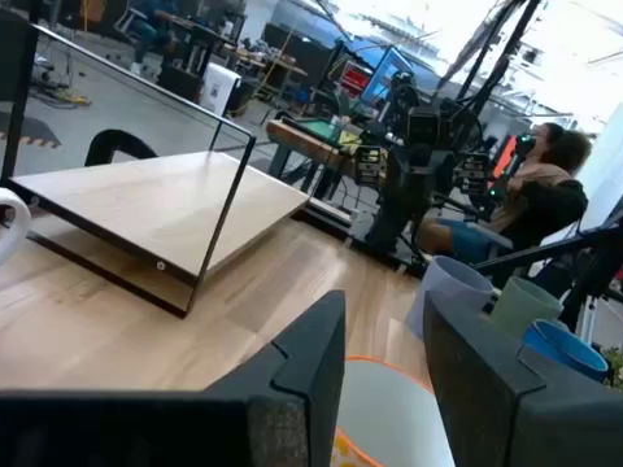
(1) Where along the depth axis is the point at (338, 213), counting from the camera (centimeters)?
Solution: It's roughly 85.2 cm from the lens.
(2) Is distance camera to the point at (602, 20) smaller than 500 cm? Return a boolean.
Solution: true
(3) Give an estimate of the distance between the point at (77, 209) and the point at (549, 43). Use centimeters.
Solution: It comes to 476.1 cm.
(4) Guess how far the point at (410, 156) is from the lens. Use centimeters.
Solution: Around 58.2 cm.
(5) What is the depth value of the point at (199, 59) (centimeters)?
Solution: Estimated at 427.9 cm.
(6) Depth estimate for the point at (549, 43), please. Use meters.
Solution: That's 3.946 m.
